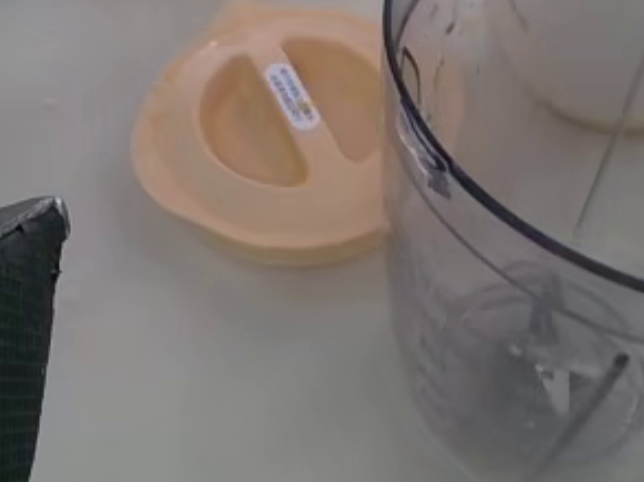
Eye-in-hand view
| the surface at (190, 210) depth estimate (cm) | 33.6 |
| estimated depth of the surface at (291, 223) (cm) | 33.0 |
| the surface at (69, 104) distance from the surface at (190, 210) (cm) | 9.3 |
